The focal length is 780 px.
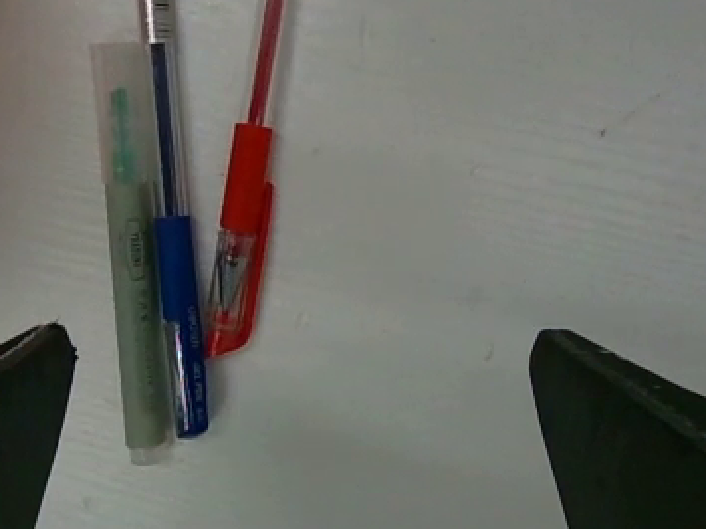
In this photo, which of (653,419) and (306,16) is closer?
(653,419)

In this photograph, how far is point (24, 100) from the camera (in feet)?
0.69

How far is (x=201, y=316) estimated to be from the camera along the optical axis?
0.717 ft

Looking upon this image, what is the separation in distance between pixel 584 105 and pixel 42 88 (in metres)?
0.15

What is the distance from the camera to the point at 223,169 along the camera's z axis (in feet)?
0.70

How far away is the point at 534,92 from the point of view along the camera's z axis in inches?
8.38

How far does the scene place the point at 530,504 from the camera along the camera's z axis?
0.23 m

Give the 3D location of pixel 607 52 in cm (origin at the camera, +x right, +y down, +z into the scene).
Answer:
(6.8, -5.7, 21.1)

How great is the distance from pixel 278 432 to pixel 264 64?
105 mm

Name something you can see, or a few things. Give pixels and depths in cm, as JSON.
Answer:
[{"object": "grey pen", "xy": [131, 260], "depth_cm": 21.4}, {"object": "blue pen", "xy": [165, 181], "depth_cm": 21.3}, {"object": "red pen", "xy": [254, 102], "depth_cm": 21.0}]

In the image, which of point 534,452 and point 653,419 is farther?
point 534,452

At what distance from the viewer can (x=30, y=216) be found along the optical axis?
0.22 meters

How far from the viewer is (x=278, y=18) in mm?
208

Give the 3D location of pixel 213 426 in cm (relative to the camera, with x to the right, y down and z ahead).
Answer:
(-4.1, 4.7, 22.7)

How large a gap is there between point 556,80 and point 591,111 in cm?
1.3

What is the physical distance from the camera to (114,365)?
0.735ft

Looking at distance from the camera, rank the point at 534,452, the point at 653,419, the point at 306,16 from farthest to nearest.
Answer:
1. the point at 534,452
2. the point at 306,16
3. the point at 653,419

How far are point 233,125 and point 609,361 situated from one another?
0.416 feet
